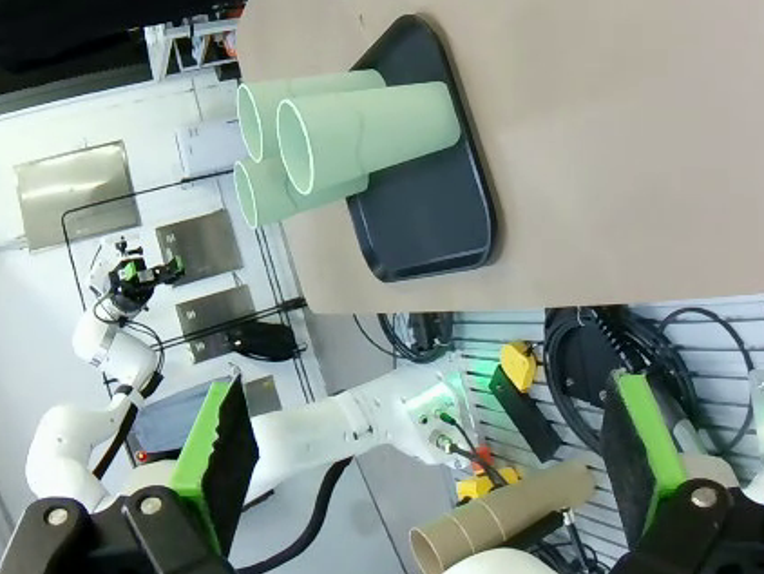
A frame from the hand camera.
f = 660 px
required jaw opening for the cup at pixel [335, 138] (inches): 2.9
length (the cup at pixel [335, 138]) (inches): 6.6
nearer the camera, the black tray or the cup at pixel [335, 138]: cup
